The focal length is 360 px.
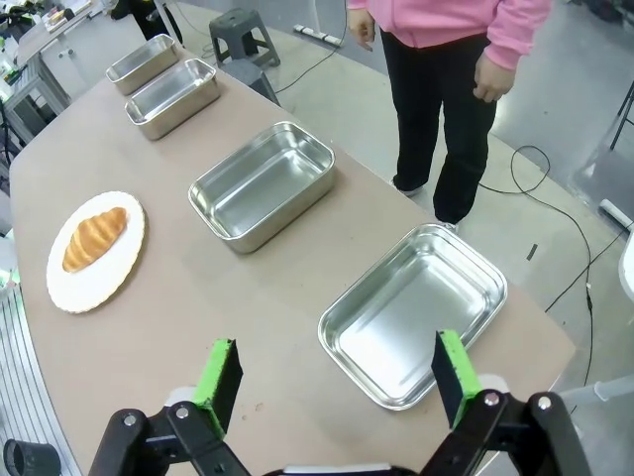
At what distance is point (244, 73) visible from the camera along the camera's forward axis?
4.745ft

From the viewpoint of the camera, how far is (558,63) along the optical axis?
1.901 m

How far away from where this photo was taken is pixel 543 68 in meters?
1.881

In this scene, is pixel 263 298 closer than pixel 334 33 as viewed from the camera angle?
Yes

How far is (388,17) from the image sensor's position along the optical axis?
0.678m

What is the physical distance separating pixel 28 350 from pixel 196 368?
587 millimetres

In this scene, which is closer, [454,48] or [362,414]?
[362,414]

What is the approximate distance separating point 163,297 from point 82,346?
0.532 feet

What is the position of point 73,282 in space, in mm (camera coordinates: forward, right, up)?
(485, -396, -60)

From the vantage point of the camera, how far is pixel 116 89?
77.3 cm

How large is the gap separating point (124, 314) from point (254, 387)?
0.223 meters

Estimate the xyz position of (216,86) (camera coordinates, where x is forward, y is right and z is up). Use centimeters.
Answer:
(62.5, -19.5, 30.5)

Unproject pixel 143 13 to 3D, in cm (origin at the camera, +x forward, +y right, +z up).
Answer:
(152.9, -97.3, 129.1)

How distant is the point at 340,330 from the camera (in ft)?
1.289

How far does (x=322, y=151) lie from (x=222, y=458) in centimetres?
43.9

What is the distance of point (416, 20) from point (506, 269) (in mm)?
1037

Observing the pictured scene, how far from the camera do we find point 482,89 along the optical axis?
0.678 metres

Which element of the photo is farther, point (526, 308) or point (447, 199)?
point (447, 199)

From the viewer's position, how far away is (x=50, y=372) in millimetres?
425

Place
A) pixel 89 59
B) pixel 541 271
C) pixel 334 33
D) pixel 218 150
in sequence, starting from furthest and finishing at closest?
pixel 89 59 → pixel 334 33 → pixel 541 271 → pixel 218 150

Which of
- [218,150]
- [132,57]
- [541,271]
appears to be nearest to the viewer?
[218,150]

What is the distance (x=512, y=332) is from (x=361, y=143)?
152.4 centimetres

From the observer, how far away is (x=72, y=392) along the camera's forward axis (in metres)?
0.405
